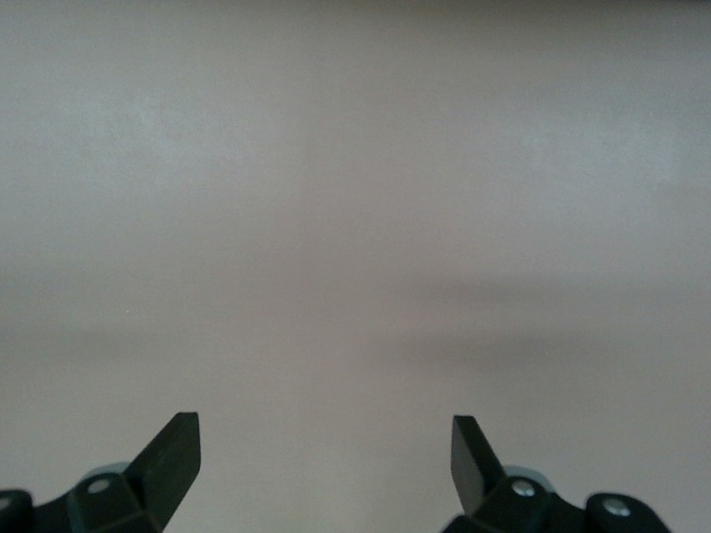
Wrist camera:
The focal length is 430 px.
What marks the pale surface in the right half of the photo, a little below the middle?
Faint, blurry darker smudges

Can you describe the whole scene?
A plain greyish-beige surface fills almost the whole view, with soft reflections and darker shading along the top edge. The two black fingers of a gripper, fitted with shiny screws, stick in at the bottom left and bottom right. They are apart, and there is no object between them.

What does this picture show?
Two black gripper fingers reach in from the bottom of the picture in front of a plain, pale grey surface.

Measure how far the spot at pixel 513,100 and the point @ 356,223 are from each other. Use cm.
around 25.1 cm

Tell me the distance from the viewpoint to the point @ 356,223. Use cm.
around 55.3 cm

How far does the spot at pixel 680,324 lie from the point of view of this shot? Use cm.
around 59.7 cm

